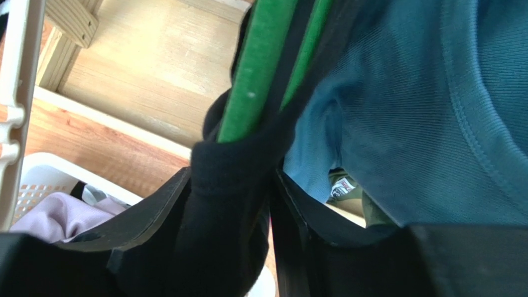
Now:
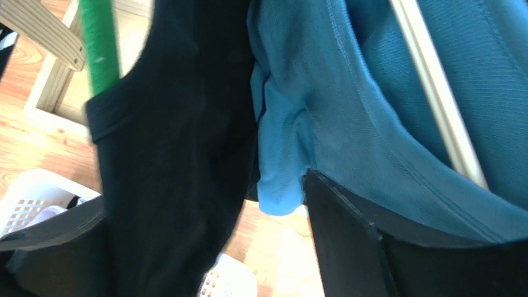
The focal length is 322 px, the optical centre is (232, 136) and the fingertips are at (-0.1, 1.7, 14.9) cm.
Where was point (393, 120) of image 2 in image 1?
[504, 136]
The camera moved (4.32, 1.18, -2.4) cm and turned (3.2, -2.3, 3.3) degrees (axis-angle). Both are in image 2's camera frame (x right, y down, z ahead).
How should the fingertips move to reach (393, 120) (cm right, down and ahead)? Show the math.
Same point in image 1: (504, 136)
Lens distortion: small
Corrected for the turn = (504, 136) rotated by (-3.2, 2.3, -3.3) degrees = (527, 138)
Shift in x = 527 - 393 = 134 px
Pixels from centre = 527 - 232 = 295 px
Depth = (focal length * move right - pixels from centre * move ahead) / shift = (322 * 4.32 - 295 * (-2.4)) / 134 = (1391.04 - (-708)) / 134 = 2099.04 / 134 = 15.7 cm
Right of the camera = (x - centre x) * depth / focal length = (393 - 232) * 15.7 / 322 = 7.8 cm
Down from the camera = (y - centre y) * depth / focal length = (120 - 136) * 15.7 / 322 = -0.8 cm
Offset = (right, down, depth) - fingertips = (7.8, -0.8, 15.7) - (-0.1, 1.7, 14.9) = (7.9, -2.5, 0.8) cm
Would the fingertips close on that exact spot? no
